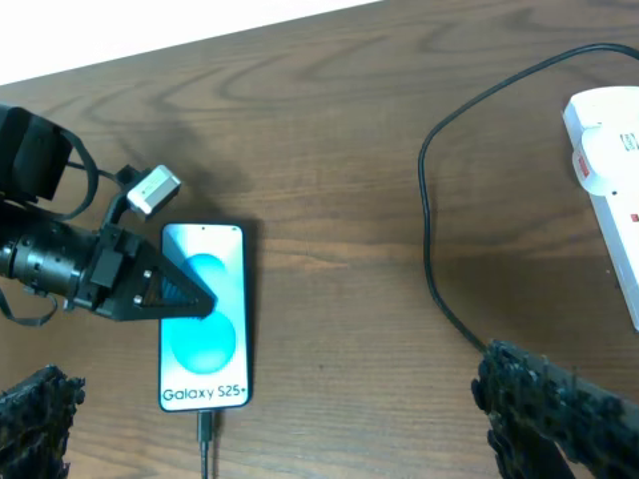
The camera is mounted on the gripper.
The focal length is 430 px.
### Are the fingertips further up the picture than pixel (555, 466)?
yes

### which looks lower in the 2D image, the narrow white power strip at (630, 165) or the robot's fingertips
the robot's fingertips

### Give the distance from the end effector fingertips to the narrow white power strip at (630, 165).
34.1 cm

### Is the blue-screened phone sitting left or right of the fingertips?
left

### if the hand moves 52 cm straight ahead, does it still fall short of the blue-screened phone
no

